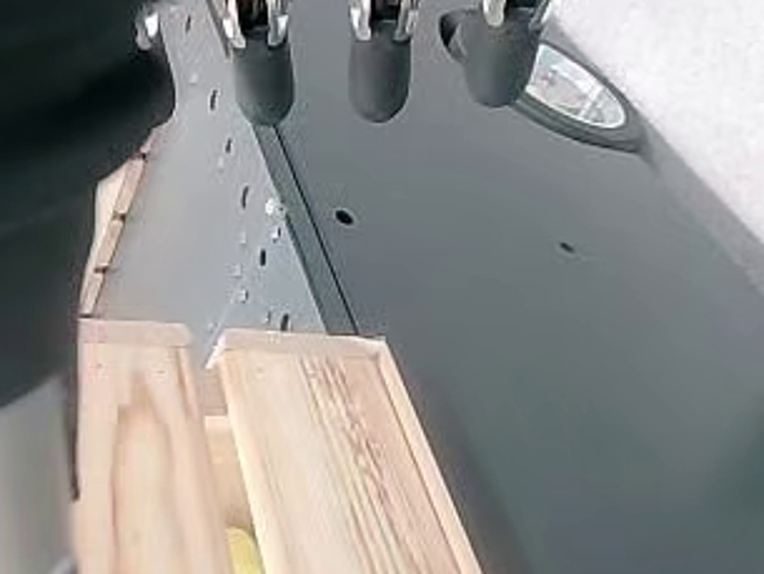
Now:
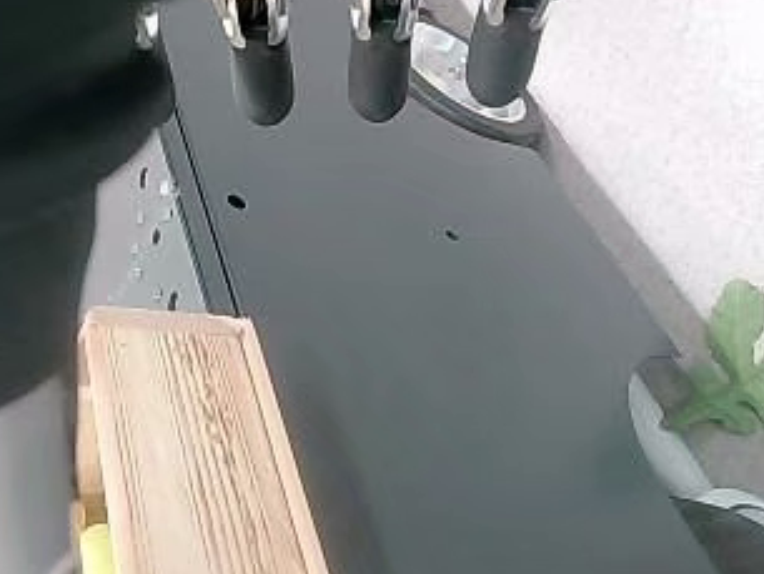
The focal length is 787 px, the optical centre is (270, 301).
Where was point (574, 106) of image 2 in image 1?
[679, 108]
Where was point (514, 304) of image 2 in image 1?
[643, 318]
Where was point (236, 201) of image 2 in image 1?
[344, 217]
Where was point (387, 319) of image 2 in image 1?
[512, 337]
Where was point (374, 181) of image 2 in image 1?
[482, 193]
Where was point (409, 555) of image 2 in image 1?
out of view
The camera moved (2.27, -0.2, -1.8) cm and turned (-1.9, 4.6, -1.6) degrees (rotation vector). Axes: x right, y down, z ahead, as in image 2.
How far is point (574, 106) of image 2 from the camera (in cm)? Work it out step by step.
Match in image 1: (679, 108)
Lens distortion: small
Without the rotation = (679, 108) rotated by (1.9, -4.6, 1.6) degrees = (610, 98)
Shift in x = 610 - 574 = 36 px
Pixels from centre = 610 - 270 = 340 px
Depth = (focal length × move right - pixels from centre × move ahead) / shift = (787 × 2.27 - 340 × (-1.8)) / 36 = (1786.49 - (-612)) / 36 = 2398.49 / 36 = 66.6 cm
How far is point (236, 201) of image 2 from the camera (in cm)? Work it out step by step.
Match in image 1: (344, 217)
Lens distortion: small
Without the rotation = (344, 217) rotated by (1.9, -4.6, 1.6) degrees = (283, 192)
Shift in x = 283 - 236 = 47 px
Pixels from centre = 283 - 270 = 13 px
Depth = (focal length × move right - pixels from centre × move ahead) / shift = (787 × 2.27 - 13 × (-1.8)) / 47 = (1786.49 - (-23.4)) / 47 = 1809.89 / 47 = 38.5 cm
